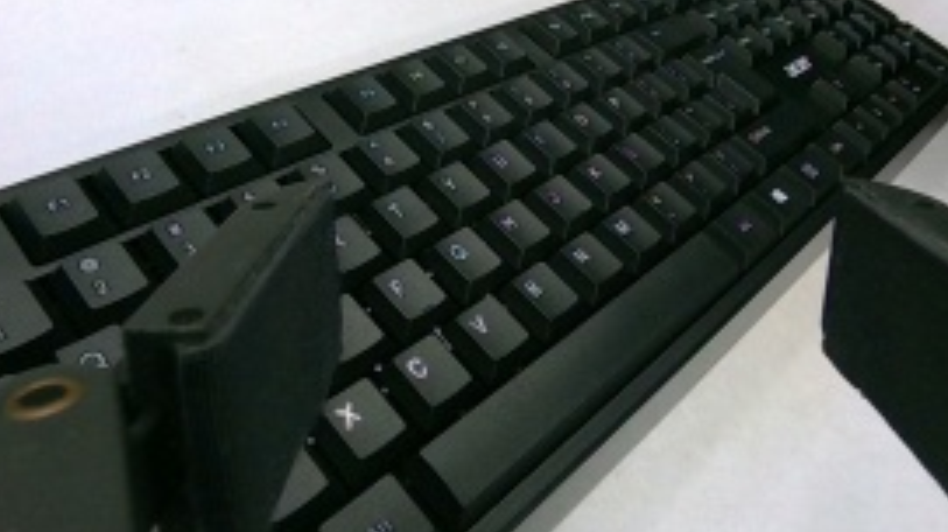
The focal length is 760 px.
> To pick up the space bar near 512,428, how wide is it across in m?
0.016 m
> Find the depth of the keyboard near 582,166. I need it in m.
0.227 m
> Work out how far the space bar near 512,428 is from the camera's viewpoint. I need it in m.
0.163 m
